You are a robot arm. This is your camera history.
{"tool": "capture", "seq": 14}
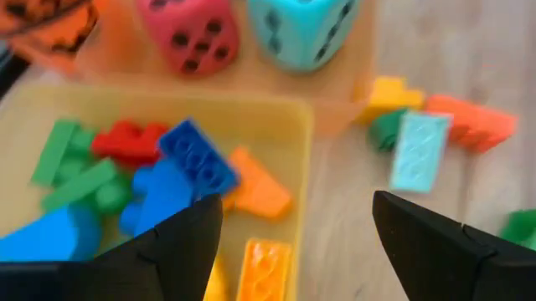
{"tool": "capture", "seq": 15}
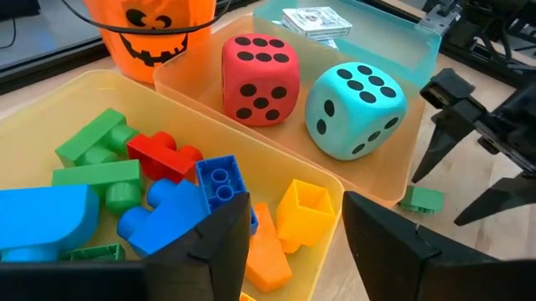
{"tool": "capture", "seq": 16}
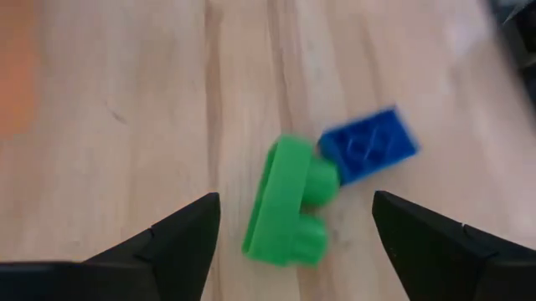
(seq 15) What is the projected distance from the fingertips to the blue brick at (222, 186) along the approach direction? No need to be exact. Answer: About 4 in.
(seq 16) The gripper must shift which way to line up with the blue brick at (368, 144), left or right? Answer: Right.
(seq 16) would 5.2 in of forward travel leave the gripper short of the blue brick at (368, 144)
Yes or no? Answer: No
